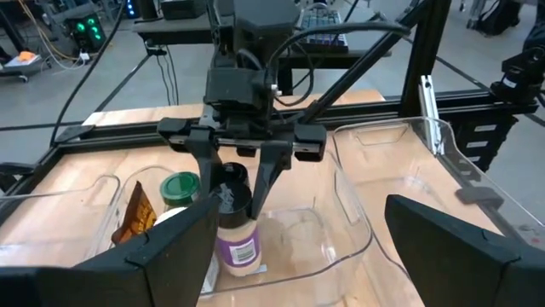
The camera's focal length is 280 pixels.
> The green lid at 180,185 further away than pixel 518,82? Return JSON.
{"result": false}
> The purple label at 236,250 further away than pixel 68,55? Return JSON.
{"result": false}
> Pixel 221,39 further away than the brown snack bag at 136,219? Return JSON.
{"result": true}
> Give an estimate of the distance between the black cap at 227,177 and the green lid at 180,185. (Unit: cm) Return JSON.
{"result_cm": 5.5}
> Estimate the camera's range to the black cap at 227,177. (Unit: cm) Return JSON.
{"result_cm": 30.1}
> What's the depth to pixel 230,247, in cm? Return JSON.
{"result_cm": 29.2}
